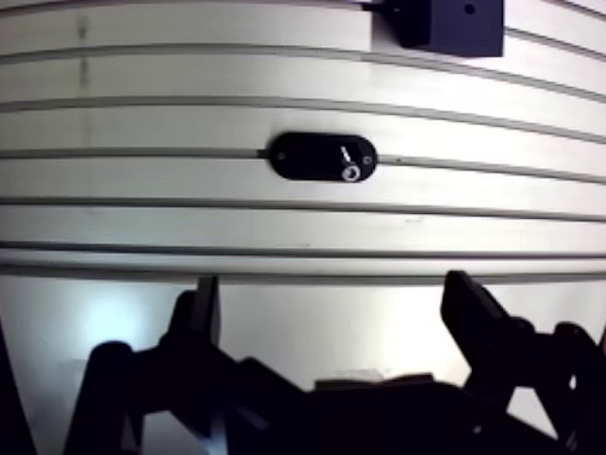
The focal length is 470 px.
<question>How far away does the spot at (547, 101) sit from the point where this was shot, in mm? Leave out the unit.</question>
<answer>459</answer>
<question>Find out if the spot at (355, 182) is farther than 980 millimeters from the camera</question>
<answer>no</answer>
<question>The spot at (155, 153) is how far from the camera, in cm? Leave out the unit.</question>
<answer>43.0</answer>
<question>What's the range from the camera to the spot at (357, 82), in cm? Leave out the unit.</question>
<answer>43.0</answer>
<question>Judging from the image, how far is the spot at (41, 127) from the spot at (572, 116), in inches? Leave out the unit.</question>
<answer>22.9</answer>
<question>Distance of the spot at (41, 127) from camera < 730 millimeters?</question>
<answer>yes</answer>
